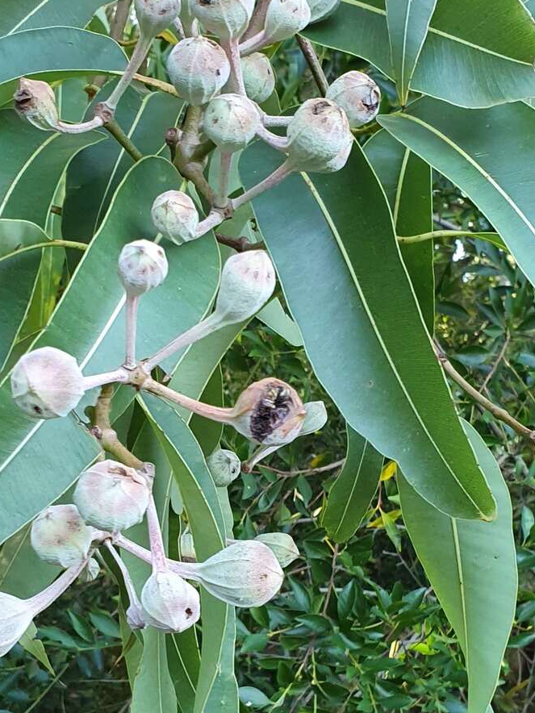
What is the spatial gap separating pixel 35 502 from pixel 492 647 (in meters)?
0.27

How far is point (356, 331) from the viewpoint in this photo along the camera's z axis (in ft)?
1.56

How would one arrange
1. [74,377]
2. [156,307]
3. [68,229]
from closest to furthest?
[74,377], [156,307], [68,229]

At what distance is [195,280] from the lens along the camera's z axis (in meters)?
0.46

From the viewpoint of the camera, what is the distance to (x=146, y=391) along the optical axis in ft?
1.44

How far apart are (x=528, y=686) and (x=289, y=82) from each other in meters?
0.80

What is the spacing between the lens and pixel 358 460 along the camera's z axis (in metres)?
0.69

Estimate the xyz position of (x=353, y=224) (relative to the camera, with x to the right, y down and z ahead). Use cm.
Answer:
(3, -5, 49)

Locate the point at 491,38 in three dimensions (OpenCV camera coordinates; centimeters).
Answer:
(9, -12, 49)

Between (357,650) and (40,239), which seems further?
(357,650)

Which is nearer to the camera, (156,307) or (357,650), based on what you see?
(156,307)

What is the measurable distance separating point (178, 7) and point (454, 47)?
4.4 inches

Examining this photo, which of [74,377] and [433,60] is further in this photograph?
[433,60]

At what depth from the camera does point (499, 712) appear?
150 centimetres

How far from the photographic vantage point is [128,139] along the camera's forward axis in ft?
1.83

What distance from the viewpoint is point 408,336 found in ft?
1.52

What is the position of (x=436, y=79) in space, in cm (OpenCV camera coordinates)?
(7, -11, 50)

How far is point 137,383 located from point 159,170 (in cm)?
11

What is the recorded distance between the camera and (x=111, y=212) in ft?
1.51

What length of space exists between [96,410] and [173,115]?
201 mm

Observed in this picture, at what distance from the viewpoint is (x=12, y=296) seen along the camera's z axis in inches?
19.6

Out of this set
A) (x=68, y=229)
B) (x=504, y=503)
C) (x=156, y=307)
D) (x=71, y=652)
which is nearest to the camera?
(x=156, y=307)

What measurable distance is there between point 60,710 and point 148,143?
1.44m
